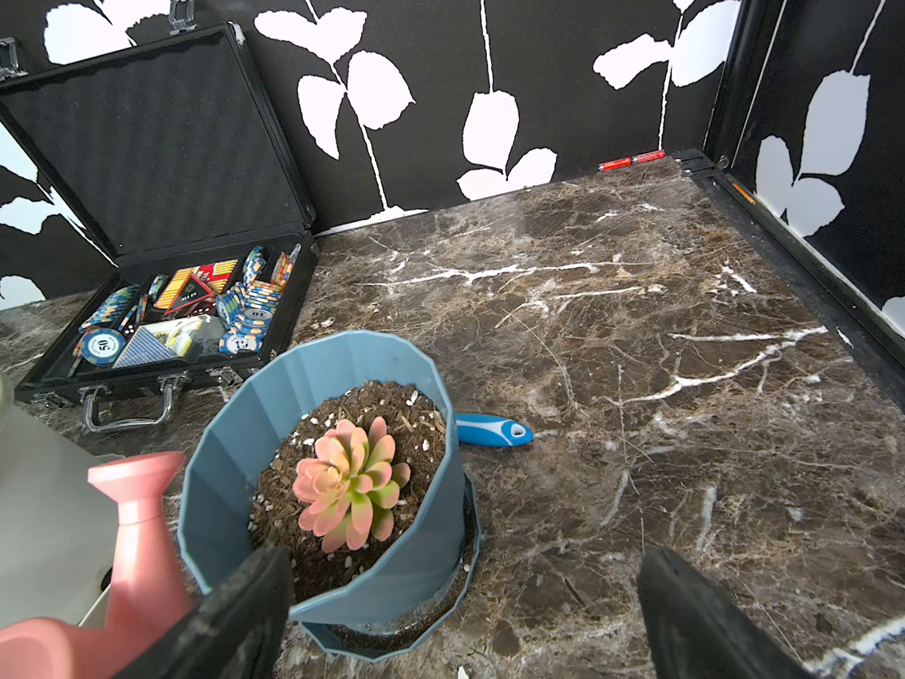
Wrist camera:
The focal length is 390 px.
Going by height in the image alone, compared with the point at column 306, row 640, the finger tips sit higher.
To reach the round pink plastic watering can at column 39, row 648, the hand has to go left.
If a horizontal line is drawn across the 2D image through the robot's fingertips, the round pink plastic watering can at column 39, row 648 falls below it.
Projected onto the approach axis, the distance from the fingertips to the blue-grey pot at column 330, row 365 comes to 5.9 inches.
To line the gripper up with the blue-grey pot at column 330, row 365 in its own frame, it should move 3.3 inches left and 1.4 inches down.
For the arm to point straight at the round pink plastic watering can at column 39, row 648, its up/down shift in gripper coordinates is 3.5 inches down.
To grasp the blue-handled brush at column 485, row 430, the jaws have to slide right.
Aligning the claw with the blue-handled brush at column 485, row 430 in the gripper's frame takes 0.7 inches right and 4.2 inches down.
